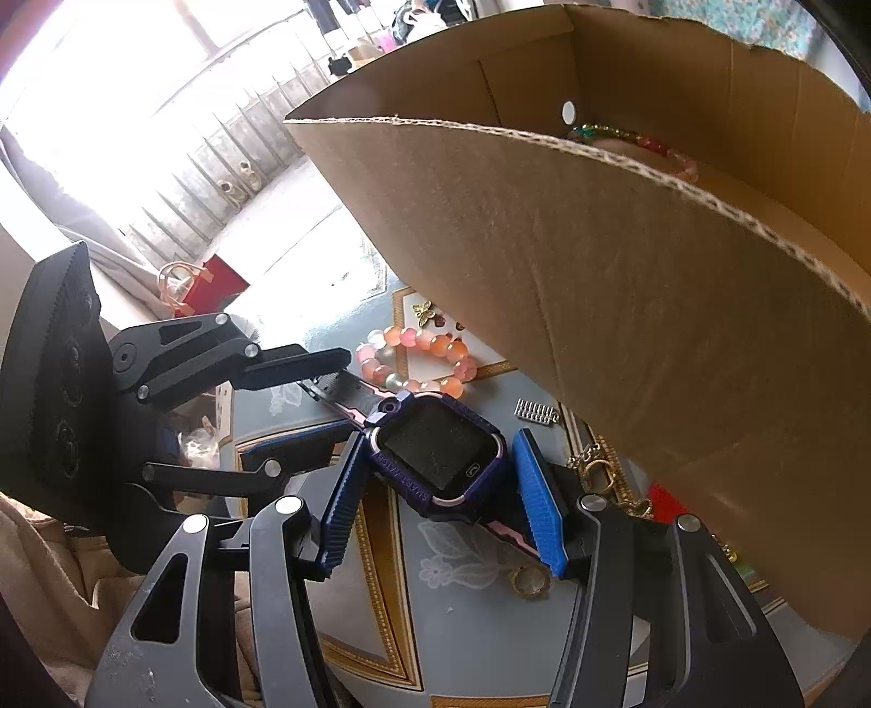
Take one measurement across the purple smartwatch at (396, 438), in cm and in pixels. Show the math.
Actual size ~ 3.8 cm
Edges: (377, 467), (430, 391)
Size in pixels = sqrt((430 - 377)**2 + (467 - 391)**2) = 93 px
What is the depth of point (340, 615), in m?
0.149
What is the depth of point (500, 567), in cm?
13.7
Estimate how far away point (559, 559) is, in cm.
6.5
